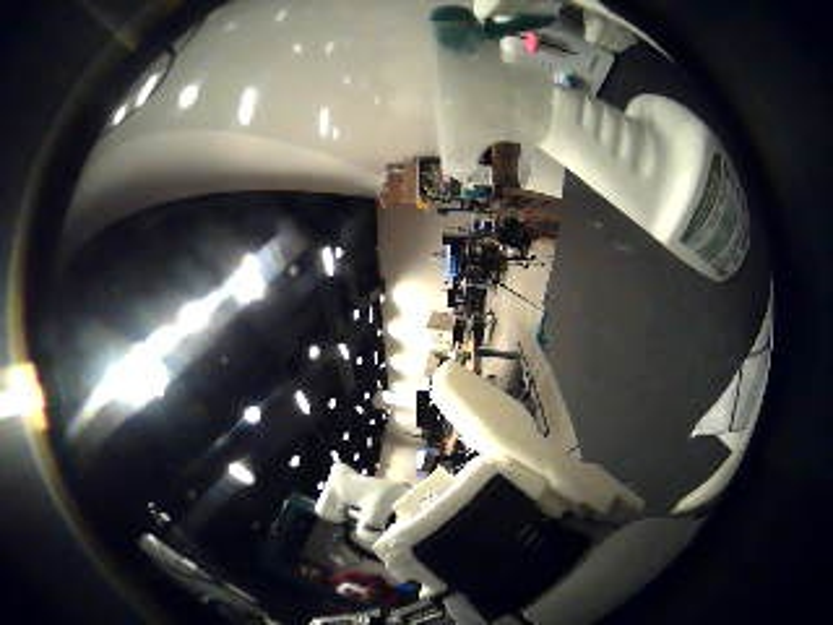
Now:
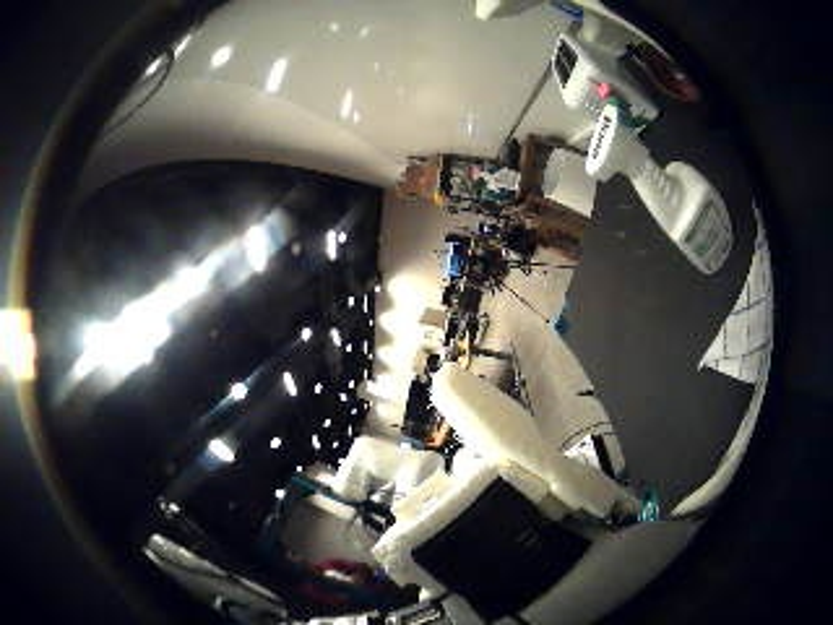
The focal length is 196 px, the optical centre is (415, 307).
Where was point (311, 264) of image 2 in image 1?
[310, 283]
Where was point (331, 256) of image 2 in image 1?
[330, 273]
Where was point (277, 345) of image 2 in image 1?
[286, 365]
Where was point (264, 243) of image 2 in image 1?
[261, 268]
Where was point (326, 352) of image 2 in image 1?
[337, 368]
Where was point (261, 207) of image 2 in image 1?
[255, 233]
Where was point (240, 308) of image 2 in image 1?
[246, 333]
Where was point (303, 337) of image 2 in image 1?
[311, 355]
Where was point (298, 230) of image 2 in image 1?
[293, 251]
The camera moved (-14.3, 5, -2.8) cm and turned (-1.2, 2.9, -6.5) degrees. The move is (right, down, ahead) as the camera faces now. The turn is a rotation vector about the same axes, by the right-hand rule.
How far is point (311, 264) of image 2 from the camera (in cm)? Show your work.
In image 1: (310, 283)
Lens distortion: too large to triangulate
Depth ~ 348.8 cm
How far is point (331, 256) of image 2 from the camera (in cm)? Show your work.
In image 1: (330, 273)
Lens distortion: small
With the camera's turn undone = (330, 273) rotated by (1.2, -2.9, 6.5) degrees = (322, 258)
Disparity in x = 322 - 331 = -9 px, too small to triangulate
Depth ~ 397.7 cm
